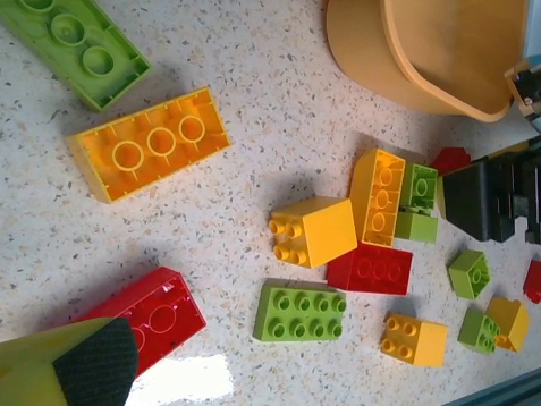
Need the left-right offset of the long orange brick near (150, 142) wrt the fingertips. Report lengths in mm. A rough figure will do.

Left by 87 mm

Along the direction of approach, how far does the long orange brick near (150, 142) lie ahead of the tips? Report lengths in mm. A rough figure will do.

115 mm

